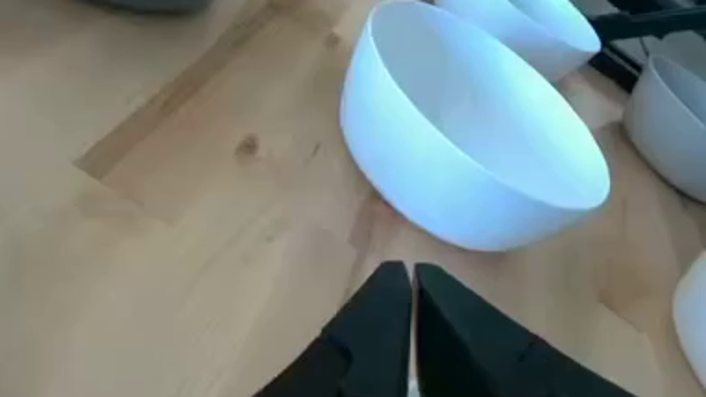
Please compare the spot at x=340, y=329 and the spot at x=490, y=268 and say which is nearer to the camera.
the spot at x=340, y=329
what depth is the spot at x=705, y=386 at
31.2 cm
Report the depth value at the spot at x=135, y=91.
21.9 cm
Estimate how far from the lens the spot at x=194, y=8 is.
27.1 cm
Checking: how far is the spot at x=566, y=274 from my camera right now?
29.8 cm
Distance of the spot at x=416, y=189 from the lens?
24.7 cm
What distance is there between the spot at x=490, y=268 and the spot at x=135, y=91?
16.6 cm
